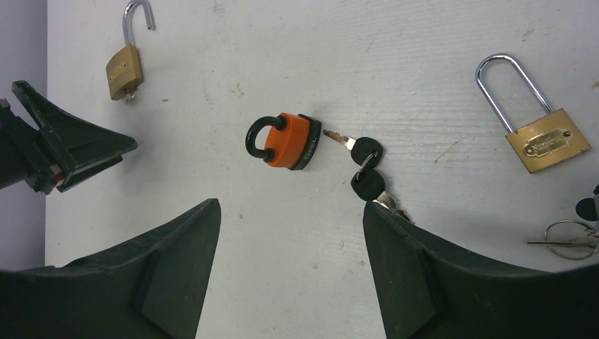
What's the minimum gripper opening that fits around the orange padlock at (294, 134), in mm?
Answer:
42 mm.
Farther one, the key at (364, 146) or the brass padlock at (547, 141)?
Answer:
The key.
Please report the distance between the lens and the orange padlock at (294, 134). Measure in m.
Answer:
0.234 m.
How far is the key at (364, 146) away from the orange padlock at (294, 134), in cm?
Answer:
5.4 cm.
